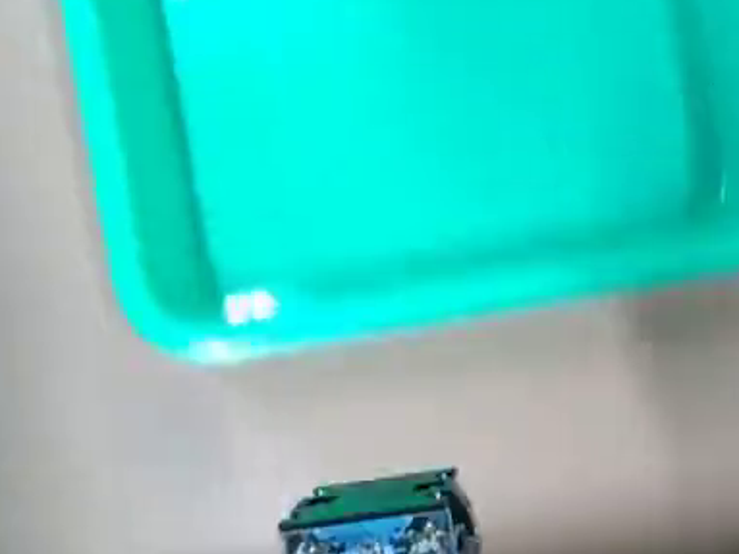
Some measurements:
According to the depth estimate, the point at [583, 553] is 28.5 cm from the camera.
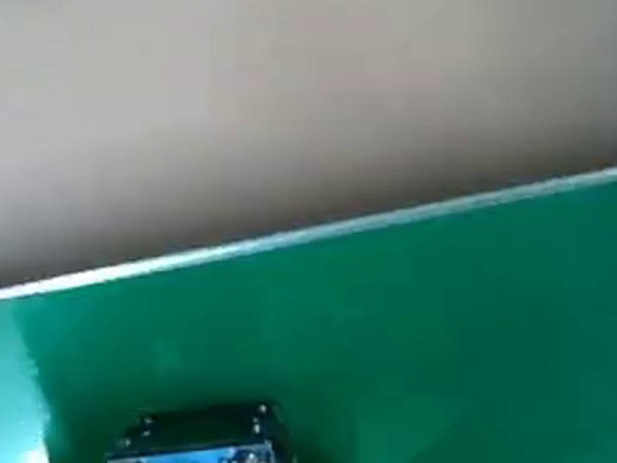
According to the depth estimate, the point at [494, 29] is 21.6 cm from the camera.
